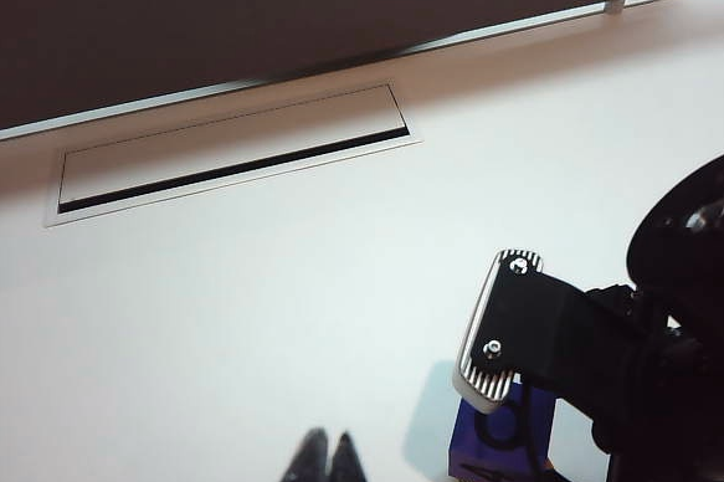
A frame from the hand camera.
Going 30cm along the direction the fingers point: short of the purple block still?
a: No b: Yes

a

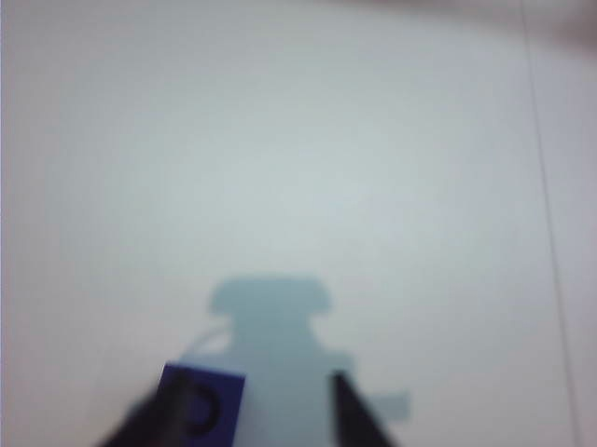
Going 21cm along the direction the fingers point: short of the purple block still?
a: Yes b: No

b

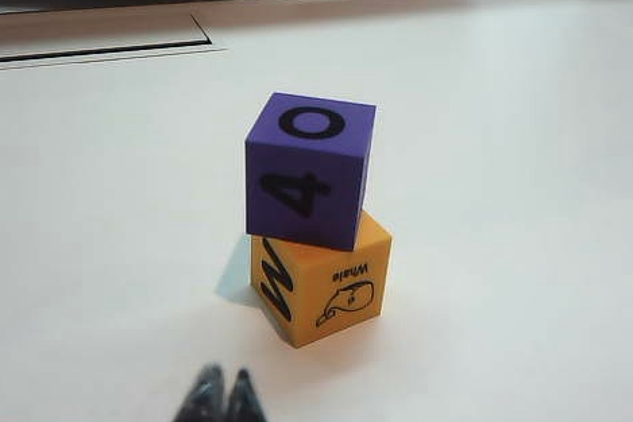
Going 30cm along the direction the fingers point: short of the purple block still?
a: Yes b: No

b

